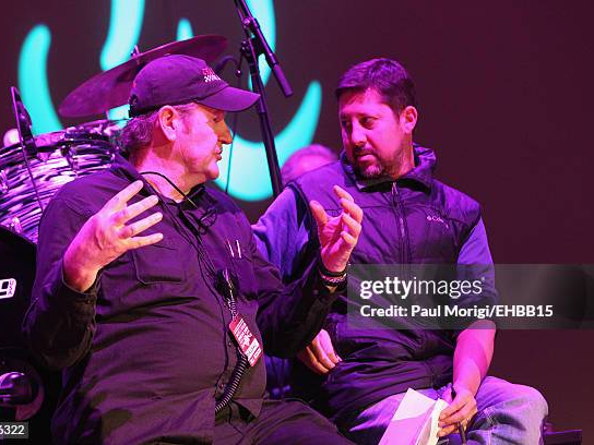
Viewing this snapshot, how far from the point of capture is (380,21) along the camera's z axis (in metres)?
9.17

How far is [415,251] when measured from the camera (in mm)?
5971

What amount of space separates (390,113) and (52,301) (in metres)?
2.51

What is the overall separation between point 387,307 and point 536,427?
78 cm

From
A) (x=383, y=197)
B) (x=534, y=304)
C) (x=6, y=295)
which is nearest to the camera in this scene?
(x=6, y=295)

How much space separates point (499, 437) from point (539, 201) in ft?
13.4

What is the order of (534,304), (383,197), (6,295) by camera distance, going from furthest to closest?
(534,304), (383,197), (6,295)

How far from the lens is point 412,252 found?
19.6 ft

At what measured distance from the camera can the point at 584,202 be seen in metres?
9.26

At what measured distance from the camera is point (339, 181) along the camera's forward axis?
20.4 ft

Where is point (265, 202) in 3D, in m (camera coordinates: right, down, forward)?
(-0.15, -0.10, 8.65)

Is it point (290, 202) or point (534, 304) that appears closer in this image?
point (290, 202)

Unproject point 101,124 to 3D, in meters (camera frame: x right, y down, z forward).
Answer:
(-0.72, -0.36, 6.44)

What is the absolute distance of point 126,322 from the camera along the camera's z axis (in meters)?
4.41

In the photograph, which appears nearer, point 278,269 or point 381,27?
point 278,269

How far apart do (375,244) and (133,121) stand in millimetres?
1111

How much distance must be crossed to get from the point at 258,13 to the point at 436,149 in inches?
48.3

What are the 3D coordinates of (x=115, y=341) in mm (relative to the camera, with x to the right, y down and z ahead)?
(-451, 297, 4357)

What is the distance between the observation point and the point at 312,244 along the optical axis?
230 inches

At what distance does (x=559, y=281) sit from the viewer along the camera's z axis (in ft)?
29.6

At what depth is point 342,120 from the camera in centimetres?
628

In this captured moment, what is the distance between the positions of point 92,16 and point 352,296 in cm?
285

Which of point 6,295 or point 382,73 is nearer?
point 6,295
